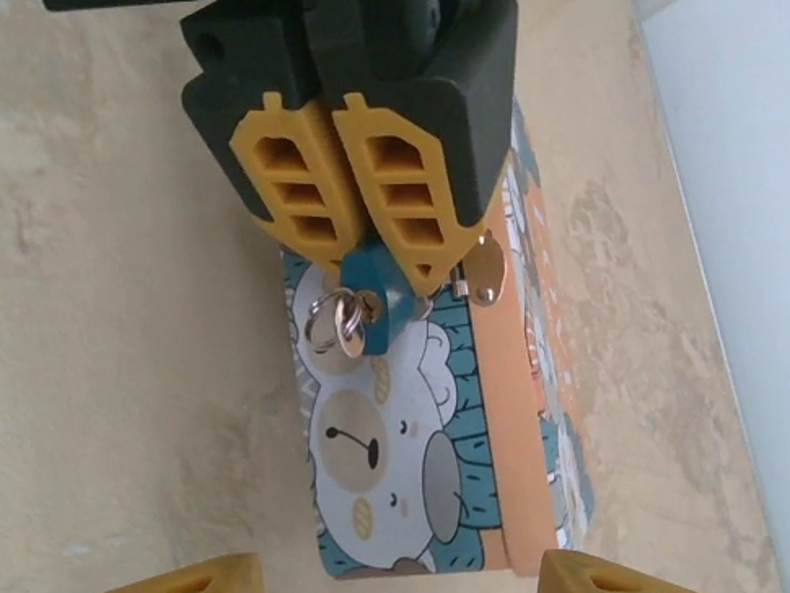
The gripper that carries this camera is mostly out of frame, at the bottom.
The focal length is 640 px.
How close are the fingertips to the teal padlock near x=368, y=313, distance-wise (mm)?
Answer:
roughly 68mm
